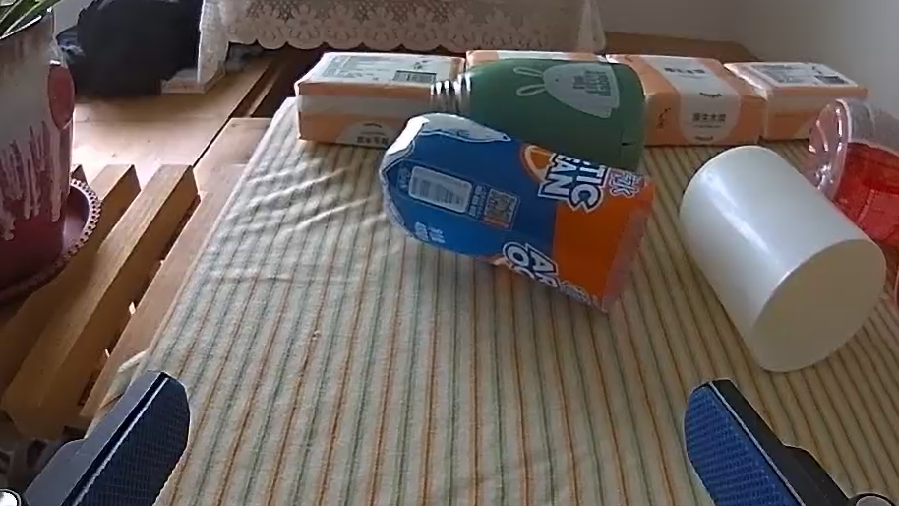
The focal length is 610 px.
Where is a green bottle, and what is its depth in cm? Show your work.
Position in the image: (569, 107)
Edge pixels: (458, 75), (643, 122)
Span in the image = sqrt((643 - 458)^2 + (122 - 75)^2) = 191 px
Actual span: about 10.9 cm
Distance = focal length * actual span / span in the image = 610 * 10.9 / 191 = 34.8 cm
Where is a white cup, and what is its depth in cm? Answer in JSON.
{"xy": [798, 281], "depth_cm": 20.6}
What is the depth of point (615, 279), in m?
0.255
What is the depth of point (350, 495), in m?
0.190
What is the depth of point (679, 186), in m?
0.374
